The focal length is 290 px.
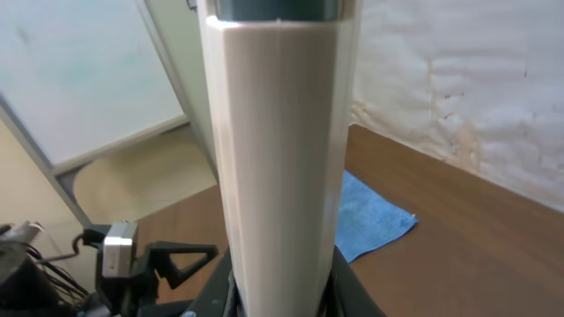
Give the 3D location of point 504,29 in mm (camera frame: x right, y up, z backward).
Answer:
(349, 205, -447)

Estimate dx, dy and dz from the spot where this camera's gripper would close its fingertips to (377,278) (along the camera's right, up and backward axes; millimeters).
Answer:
(155, -154, -363)

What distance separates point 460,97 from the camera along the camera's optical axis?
1.850 ft

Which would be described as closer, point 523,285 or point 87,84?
point 523,285

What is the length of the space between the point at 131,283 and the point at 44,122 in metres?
1.25

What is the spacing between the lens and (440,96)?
61.1 cm

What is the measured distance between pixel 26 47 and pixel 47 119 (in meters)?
0.28

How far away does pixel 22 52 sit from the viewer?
3.597ft

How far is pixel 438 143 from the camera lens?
665 mm

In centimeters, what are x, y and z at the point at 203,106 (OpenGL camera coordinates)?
(-38.5, 27.3, -143.7)

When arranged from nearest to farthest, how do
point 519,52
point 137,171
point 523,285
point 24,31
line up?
point 523,285
point 519,52
point 24,31
point 137,171

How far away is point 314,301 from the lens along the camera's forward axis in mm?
74

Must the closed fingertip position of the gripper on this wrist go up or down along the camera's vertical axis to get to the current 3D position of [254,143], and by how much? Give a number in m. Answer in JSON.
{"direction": "up", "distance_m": 0.038}

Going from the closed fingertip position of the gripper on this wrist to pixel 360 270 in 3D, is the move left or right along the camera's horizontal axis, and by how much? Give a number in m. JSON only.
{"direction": "right", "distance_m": 0.134}

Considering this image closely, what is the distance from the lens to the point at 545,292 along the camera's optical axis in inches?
14.69

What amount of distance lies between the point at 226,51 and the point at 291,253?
43 millimetres

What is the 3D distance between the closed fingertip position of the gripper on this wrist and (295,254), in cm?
3.6

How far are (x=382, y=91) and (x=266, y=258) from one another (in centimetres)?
80.0

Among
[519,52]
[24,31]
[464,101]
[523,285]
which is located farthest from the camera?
[24,31]

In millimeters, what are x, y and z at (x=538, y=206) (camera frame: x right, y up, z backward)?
(438, -78, -487)

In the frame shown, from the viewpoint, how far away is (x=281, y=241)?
0.204 ft

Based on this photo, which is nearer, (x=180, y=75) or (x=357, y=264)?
(x=357, y=264)

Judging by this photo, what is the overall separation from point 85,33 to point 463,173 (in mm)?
1399

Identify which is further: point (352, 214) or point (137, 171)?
point (137, 171)

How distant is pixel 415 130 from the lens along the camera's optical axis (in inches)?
28.37

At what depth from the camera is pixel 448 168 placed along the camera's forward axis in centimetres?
64.4

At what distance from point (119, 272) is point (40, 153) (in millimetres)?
1285
